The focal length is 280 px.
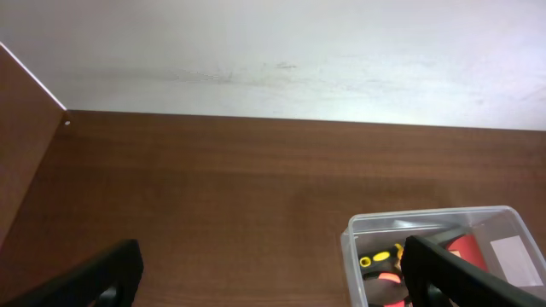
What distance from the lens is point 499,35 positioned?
466 mm

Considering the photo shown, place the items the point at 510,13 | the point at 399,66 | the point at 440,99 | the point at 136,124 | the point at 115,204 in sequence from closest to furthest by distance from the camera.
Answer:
1. the point at 510,13
2. the point at 399,66
3. the point at 115,204
4. the point at 440,99
5. the point at 136,124

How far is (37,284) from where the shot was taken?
0.494 meters

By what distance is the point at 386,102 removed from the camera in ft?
2.078

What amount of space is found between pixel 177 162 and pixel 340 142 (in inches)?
15.15

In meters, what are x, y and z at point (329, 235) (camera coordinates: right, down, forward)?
(0.113, 0.165, 0.559)

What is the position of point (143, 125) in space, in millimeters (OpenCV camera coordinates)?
(-315, -69, 667)

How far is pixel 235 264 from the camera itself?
52.4 cm

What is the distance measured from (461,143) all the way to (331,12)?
0.491m

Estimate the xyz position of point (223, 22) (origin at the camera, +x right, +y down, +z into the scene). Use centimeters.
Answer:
(-8.4, -22.1, 46.3)

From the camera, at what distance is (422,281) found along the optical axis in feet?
0.273

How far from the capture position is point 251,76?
572 mm

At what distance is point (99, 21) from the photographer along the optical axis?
1.536ft

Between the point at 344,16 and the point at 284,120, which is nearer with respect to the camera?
the point at 344,16

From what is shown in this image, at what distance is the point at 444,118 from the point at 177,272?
69.8 cm

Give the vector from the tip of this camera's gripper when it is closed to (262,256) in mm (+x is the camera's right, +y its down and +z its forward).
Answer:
(-21, 163, 439)

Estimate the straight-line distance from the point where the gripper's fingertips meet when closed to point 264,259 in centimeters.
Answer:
46.8

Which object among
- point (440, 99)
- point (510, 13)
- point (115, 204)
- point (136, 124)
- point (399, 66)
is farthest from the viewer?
point (136, 124)

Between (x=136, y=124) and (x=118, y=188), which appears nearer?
(x=118, y=188)

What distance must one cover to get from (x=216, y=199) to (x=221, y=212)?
0.032 metres

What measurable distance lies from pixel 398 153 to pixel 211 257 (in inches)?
19.00

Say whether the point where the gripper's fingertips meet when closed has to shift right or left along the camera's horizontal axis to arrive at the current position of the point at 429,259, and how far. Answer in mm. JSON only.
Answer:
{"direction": "right", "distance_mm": 46}

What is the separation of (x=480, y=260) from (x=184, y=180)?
0.629m

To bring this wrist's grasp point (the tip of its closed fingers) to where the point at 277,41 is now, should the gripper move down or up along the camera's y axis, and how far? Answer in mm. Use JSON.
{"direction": "up", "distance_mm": 235}

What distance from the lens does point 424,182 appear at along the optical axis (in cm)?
62.7

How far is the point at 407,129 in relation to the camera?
0.698 m

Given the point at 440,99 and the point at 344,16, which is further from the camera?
the point at 440,99
